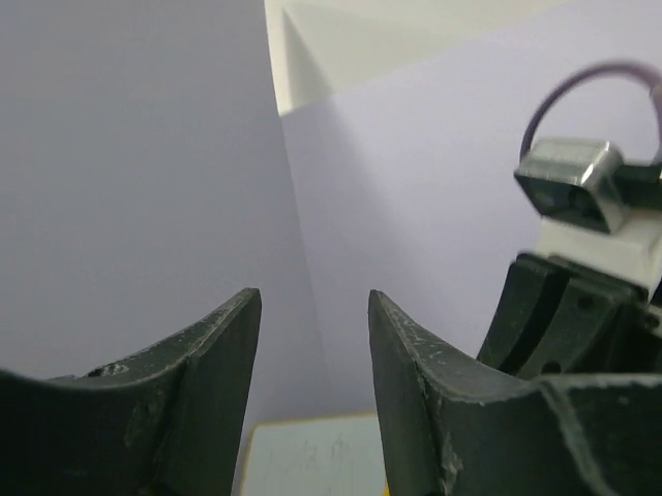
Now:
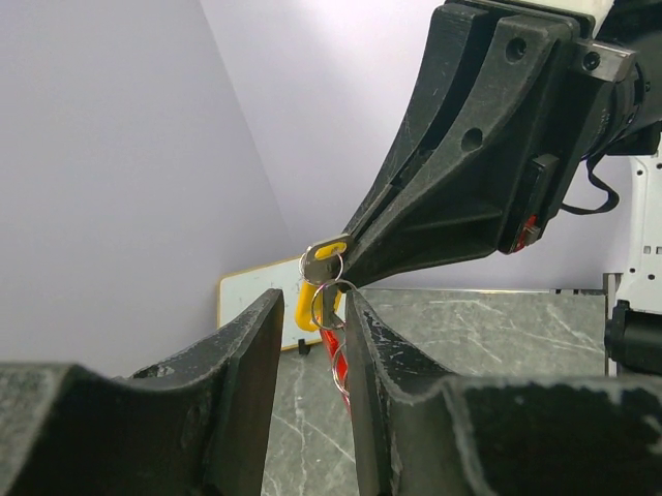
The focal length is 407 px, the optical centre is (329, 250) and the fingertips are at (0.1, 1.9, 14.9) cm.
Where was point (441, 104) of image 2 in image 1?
[519, 336]
